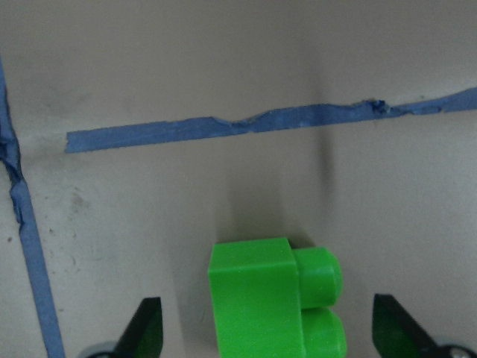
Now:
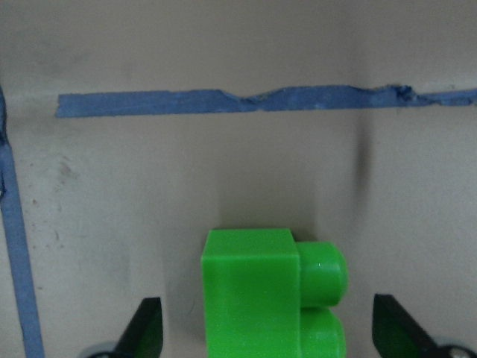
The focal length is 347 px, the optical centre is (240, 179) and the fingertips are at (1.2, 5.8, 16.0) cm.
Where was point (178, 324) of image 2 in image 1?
[192, 332]
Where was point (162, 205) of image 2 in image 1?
[168, 225]
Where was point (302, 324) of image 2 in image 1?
[304, 325]
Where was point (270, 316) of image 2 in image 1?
[274, 319]
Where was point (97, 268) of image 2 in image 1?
[113, 287]
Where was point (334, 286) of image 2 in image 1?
[330, 287]
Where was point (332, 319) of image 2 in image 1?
[332, 318]
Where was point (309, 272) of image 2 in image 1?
[306, 276]
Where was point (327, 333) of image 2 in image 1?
[328, 332]
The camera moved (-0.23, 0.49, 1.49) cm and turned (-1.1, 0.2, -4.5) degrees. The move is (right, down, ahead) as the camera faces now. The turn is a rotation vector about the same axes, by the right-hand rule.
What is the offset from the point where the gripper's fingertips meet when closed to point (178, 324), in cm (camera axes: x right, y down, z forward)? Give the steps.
In image 1: (192, 332)
Lens distortion: small
With the camera's turn undone = (192, 332) rotated by (1.1, -0.2, 4.5) degrees = (180, 320)
Parallax in y = 320 - 324 = -4 px, too small to triangulate
Depth: about 17.4 cm
Right of the camera = (x - centre x) * depth / focal length = (178 - 240) * 17.4 / 347 = -3.1 cm
Down from the camera = (y - centre y) * depth / focal length = (324 - 179) * 17.4 / 347 = 7.3 cm
From the fingertips = (right, down, depth) - fingertips = (-3.1, 7.3, 17.4) - (1.2, 5.8, 16.0) = (-4.3, 1.5, 1.4) cm
Between the fingers? maybe
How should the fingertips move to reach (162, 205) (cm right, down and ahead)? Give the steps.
In image 1: (168, 225)
Lens distortion: small
With the camera's turn undone = (168, 225) rotated by (1.1, -0.2, 4.5) degrees = (164, 212)
Parallax in y = 212 - 205 = 7 px, too small to triangulate
Depth: about 16.2 cm
Right of the camera = (x - centre x) * depth / focal length = (162 - 240) * 16.2 / 347 = -3.6 cm
Down from the camera = (y - centre y) * depth / focal length = (205 - 179) * 16.2 / 347 = 1.2 cm
From the fingertips = (right, down, depth) - fingertips = (-3.6, 1.2, 16.2) - (1.2, 5.8, 16.0) = (-4.8, -4.6, 0.2) cm
Between the fingers? no
